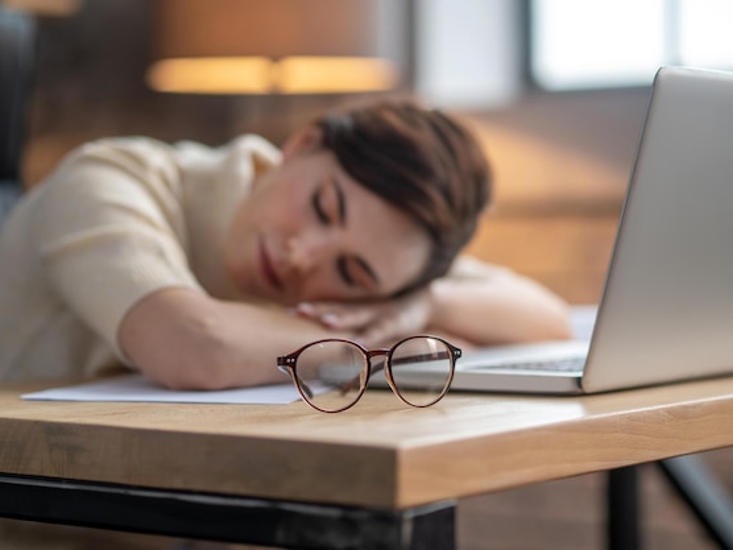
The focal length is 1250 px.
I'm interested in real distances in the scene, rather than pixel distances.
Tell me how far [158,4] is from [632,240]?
1.82m

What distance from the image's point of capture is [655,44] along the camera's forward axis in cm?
250

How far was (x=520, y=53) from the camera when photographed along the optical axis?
2688 millimetres

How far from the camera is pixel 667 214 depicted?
2.86 ft

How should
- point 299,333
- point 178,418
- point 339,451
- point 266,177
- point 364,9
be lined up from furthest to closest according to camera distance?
point 364,9 → point 266,177 → point 299,333 → point 178,418 → point 339,451

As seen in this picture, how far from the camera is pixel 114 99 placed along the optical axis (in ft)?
10.1

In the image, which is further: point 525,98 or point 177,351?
point 525,98

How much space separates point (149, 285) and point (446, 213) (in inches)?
14.4

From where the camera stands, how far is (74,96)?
3.12m

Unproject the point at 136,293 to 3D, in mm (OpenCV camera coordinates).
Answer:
(-200, 16, 1086)

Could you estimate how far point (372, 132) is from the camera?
134cm

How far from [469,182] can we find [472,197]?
23 mm

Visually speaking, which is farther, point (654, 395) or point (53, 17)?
point (53, 17)

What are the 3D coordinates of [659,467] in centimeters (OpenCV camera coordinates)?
(32, 21, 138)

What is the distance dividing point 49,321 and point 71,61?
75.0 inches

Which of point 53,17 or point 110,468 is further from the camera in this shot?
point 53,17

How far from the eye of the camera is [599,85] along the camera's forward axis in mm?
2518

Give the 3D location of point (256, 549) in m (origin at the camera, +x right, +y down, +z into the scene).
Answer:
(-0.18, 0.45, 2.07)

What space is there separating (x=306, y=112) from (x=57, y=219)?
1.58 meters

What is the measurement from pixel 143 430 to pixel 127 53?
8.21ft

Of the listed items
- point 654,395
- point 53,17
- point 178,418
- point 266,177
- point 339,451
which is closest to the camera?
point 339,451

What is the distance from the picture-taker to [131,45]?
10.1ft

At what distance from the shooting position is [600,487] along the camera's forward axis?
7.64 ft
